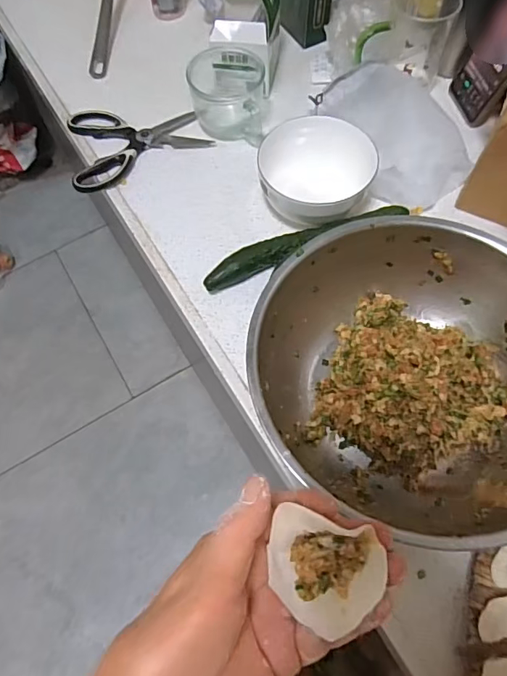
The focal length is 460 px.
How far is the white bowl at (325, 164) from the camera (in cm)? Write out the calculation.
Edges: (257, 170), (378, 170)
Physical size across the view ≈ 14.0 cm
Size in pixels = 378 - 257 = 121 px
Depth = focal length * physical size / size in pixels = 460 * 14.0 / 121 = 53.2 cm
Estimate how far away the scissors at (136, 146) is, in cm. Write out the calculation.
Edges: (68, 129), (196, 119)
Physical size across the view ≈ 16.9 cm
Size in pixels = sqrt((196 - 68)^2 + (129 - 119)^2) = 128 px
Depth = focal length * physical size / size in pixels = 460 * 16.9 / 128 = 60.7 cm
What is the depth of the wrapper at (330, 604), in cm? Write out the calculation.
Edges: (325, 517), (325, 641)
Physical size across the view ≈ 5.9 cm
Size in pixels = 641 - 517 = 124 px
Depth = focal length * physical size / size in pixels = 460 * 5.9 / 124 = 21.9 cm
